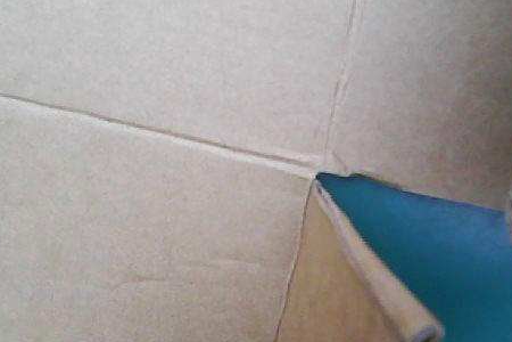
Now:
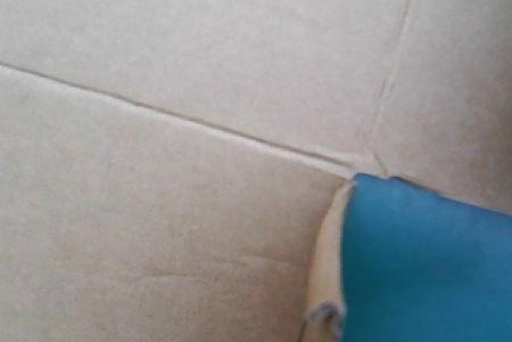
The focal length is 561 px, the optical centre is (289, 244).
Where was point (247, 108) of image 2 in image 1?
[213, 117]
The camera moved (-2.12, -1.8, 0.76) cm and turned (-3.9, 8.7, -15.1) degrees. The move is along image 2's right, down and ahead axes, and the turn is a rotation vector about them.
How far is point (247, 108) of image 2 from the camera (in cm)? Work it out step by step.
Same point in image 1: (213, 117)
Lens distortion: small
With the camera's turn undone = (213, 117) rotated by (3.9, -8.7, 15.1) degrees = (166, 44)
Shift in x = 166 - 247 = -81 px
Pixels from centre = 166 - 289 = -123 px
Depth = (focal length * move right - pixels from centre * move ahead) / shift = (561 * (-2.12) - (-123) * 0.76) / (-81) = (-1189.32 - (-93.48)) / (-81) = -1095.84 / (-81) = 13.5 cm
